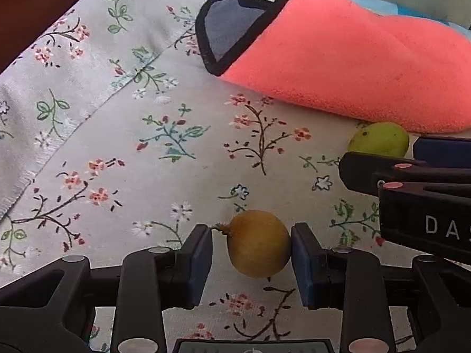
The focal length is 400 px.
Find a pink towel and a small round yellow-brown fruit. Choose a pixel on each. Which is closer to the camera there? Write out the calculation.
Pink towel: at (311, 48), depth ≈ 24.4 cm
Small round yellow-brown fruit: at (258, 236), depth ≈ 14.1 cm
Depths: 14.1 < 24.4
Answer: small round yellow-brown fruit
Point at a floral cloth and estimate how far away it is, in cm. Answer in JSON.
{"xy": [105, 143], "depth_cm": 21.9}
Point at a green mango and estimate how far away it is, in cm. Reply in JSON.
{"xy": [384, 139], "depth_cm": 21.2}
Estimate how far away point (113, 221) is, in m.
0.188
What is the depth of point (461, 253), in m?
0.098
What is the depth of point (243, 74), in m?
0.232
